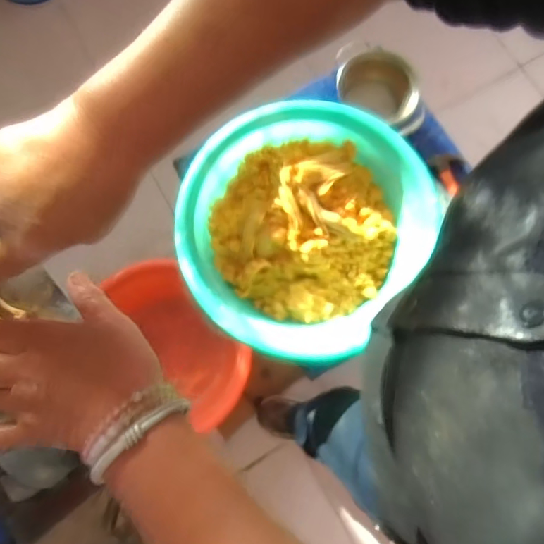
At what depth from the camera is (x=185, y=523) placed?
27.4 cm

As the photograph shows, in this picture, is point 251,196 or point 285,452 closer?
point 251,196

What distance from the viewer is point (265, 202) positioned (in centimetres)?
85.1

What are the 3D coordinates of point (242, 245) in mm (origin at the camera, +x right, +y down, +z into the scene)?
(-54, -50, 870)

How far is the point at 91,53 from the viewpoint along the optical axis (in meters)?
1.78

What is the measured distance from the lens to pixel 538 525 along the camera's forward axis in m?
0.17

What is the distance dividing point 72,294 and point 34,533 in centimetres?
48.3

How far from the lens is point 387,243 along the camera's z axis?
0.87m

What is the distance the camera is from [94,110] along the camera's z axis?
24.6 centimetres

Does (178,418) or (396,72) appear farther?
(396,72)

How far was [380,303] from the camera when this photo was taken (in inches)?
33.63

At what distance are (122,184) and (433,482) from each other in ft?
0.70

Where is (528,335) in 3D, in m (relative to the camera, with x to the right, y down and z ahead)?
(0.097, 0.024, 0.180)

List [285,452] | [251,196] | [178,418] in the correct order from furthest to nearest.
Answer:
[285,452], [251,196], [178,418]

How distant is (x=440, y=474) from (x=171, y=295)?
3.801 feet

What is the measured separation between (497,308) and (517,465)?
59 millimetres

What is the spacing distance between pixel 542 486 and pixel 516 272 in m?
0.08

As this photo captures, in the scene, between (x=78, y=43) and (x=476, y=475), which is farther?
(x=78, y=43)

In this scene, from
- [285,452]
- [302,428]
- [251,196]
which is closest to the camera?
[251,196]

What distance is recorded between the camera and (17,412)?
317mm

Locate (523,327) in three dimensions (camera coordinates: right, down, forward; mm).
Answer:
(97, 21, 182)

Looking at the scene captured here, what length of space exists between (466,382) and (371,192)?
2.340 feet

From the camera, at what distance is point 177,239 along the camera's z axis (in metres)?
0.76
